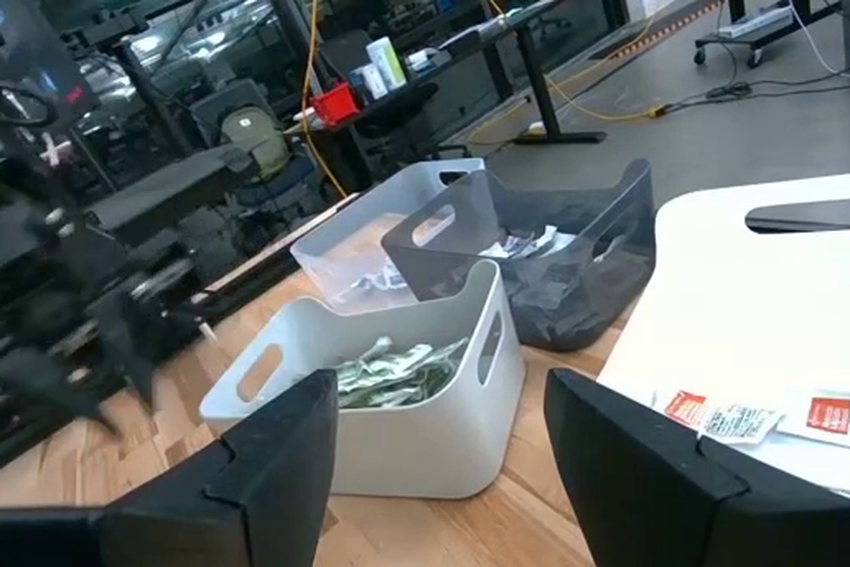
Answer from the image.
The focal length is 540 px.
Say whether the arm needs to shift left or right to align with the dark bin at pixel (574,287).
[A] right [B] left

A

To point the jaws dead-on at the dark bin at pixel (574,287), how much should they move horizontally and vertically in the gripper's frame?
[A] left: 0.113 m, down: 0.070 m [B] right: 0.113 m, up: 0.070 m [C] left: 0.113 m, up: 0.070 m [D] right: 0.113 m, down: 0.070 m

D

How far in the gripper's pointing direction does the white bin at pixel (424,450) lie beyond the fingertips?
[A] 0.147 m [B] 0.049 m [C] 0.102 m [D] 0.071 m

A

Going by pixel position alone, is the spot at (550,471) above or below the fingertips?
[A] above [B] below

B

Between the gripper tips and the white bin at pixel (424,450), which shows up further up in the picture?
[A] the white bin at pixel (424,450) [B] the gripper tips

B

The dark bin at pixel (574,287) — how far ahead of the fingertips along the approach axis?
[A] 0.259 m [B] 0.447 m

A

